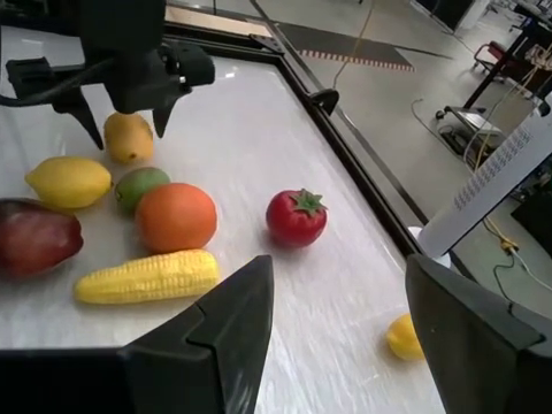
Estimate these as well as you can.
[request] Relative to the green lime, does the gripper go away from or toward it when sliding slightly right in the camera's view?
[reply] Away from.
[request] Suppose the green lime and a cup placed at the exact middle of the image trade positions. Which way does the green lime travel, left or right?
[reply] Right.
